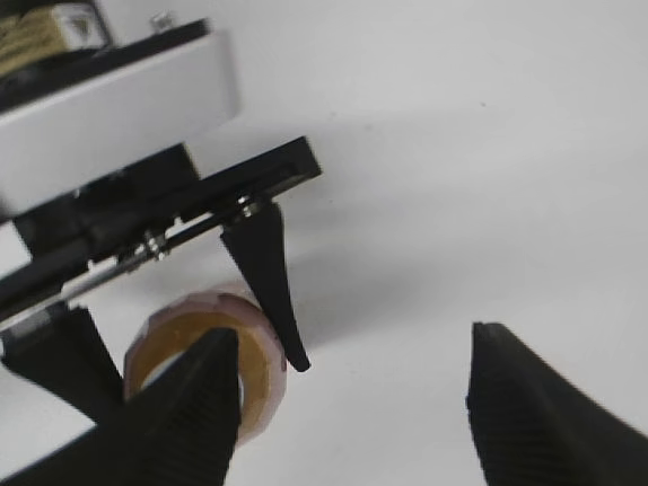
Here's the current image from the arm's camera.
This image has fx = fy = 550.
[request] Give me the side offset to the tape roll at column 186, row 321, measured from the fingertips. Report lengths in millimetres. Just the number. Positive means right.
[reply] -65
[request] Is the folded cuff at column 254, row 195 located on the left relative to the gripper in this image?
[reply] can't see any folded cuff
